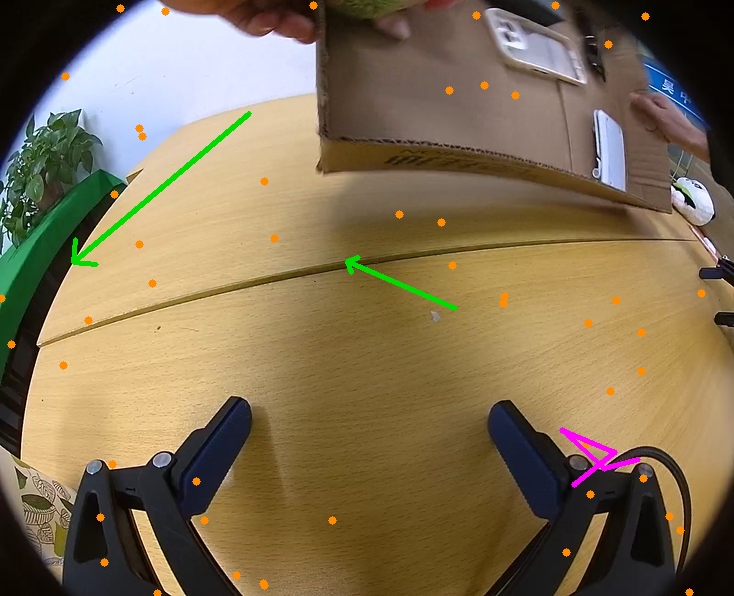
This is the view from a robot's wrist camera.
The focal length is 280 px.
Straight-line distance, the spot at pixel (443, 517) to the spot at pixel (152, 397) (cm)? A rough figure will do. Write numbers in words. Sixteen centimetres.
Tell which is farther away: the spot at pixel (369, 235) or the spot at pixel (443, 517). The spot at pixel (369, 235).
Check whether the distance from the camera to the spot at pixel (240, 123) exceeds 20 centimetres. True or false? True.
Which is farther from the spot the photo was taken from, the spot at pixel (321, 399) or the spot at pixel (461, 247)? The spot at pixel (461, 247).
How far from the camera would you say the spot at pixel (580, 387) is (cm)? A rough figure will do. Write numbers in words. Twelve centimetres.
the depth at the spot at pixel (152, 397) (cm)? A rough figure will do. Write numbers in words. Twelve centimetres.
